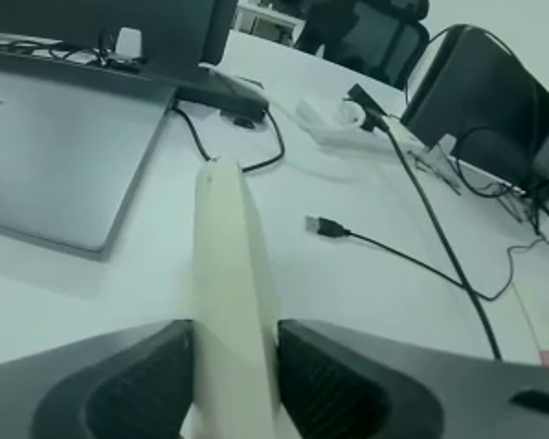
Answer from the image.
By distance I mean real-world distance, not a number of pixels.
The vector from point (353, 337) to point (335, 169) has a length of 28 centimetres.
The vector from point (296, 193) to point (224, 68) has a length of 35 centimetres.
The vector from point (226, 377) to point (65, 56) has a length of 47 centimetres.
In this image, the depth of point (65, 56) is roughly 30 centimetres.
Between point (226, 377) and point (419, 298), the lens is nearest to point (226, 377).
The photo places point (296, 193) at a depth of 28 centimetres.
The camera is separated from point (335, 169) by 35 centimetres.
